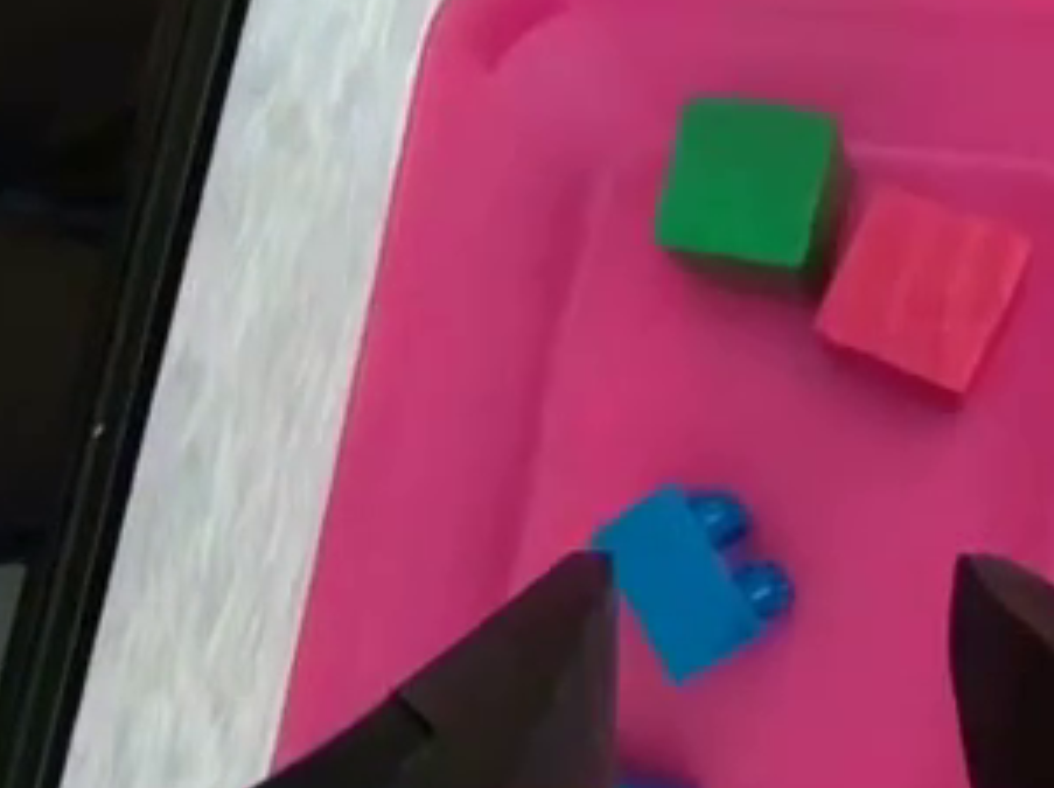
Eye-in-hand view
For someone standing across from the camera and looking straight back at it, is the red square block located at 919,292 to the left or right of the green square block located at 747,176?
left

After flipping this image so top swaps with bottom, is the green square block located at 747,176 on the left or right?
right

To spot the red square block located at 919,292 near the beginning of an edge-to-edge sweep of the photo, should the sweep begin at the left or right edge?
right

